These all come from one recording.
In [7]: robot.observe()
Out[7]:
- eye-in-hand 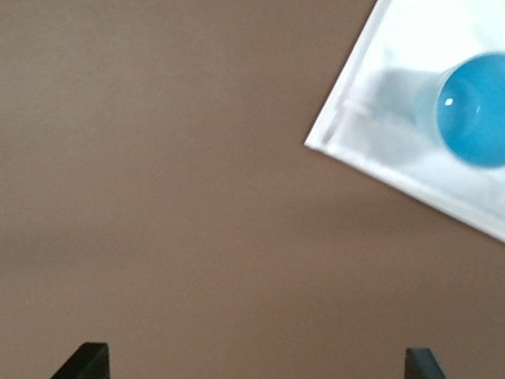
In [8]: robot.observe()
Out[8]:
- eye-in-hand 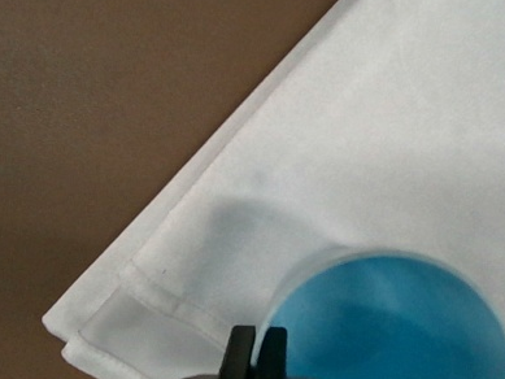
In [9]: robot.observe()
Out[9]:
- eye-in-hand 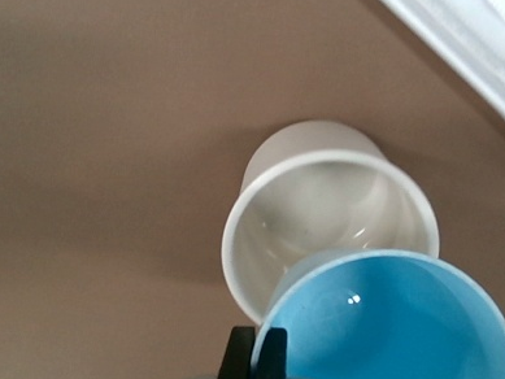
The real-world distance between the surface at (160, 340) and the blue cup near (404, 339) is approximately 19 cm.
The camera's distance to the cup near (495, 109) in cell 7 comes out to 37 cm.
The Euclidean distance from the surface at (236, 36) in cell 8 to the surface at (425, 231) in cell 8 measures 12 cm.
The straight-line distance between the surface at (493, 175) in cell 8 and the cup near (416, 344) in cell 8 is 8 cm.
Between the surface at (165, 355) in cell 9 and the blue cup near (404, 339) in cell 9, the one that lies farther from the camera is the surface at (165, 355) in cell 9.
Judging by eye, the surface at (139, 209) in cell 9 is 31 cm from the camera.
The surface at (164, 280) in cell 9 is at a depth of 32 cm.
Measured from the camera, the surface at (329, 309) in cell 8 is 21 cm away.
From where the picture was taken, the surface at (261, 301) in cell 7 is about 44 cm away.
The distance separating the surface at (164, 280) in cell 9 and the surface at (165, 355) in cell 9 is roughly 6 cm.
